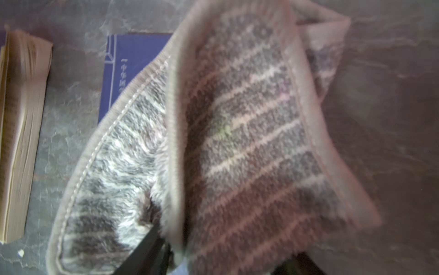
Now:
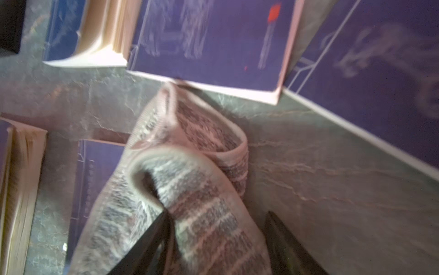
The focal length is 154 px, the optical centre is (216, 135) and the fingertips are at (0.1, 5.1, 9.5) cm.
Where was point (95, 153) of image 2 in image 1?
[129, 50]
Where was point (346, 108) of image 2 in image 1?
out of view
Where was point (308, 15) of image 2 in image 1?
out of view
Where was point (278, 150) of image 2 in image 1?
[371, 27]
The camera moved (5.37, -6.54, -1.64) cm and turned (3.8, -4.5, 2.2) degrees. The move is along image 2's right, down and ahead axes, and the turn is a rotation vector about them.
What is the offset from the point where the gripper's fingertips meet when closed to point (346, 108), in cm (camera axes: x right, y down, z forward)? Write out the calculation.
In image 1: out of view, so can't triangulate
Depth by eye: about 8.3 cm
Right of the camera = (x - centre x) * depth / focal length = (346 - 216) * 8.3 / 154 = 7.0 cm
Down from the camera = (y - centre y) * depth / focal length = (108 - 135) * 8.3 / 154 = -1.5 cm
From the fingertips = (right, down, depth) - fingertips = (7.0, -1.5, 8.3) - (0.1, 5.1, 9.5) = (6.9, -6.6, -1.2) cm
If I closed now, would that point be between the fingertips? no
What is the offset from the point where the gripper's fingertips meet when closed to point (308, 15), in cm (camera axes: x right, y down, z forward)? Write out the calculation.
In image 1: out of view, so can't triangulate
Depth by eye: about 10.0 cm
Right of the camera: about 6.0 cm
Down from the camera: about -7.3 cm
From the fingertips = (right, down, depth) - fingertips = (6.0, -7.3, 10.0) - (0.1, 5.1, 9.5) = (5.9, -12.4, 0.5) cm
If I closed now, would that point be between the fingertips? no
